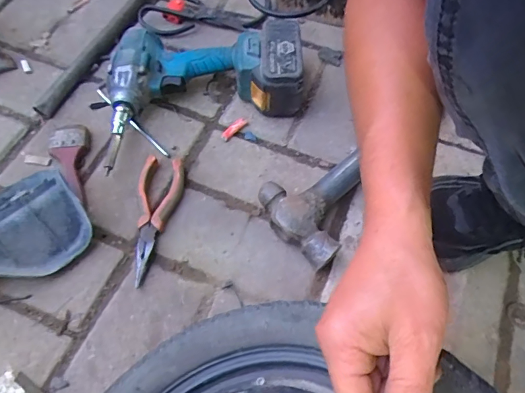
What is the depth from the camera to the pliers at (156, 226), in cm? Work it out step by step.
Opposite edges: (150, 155), (138, 287)
True span parallel to the image plane ~ 15.0 cm
Span in pixels = sqrt((150 - 138)**2 + (287 - 155)**2) = 133 px
Focal length ~ 420 px
Distance from the camera = focal length * true span / span in pixels = 420 * 15.0 / 133 = 47.4 cm
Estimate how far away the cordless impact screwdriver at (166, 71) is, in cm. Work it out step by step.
Opposite edges: (108, 95), (304, 95)
True span parallel to the image plane ~ 25.2 cm
Span in pixels = 304 - 108 = 196 px
Distance from the camera = focal length * true span / span in pixels = 420 * 25.2 / 196 = 54.0 cm
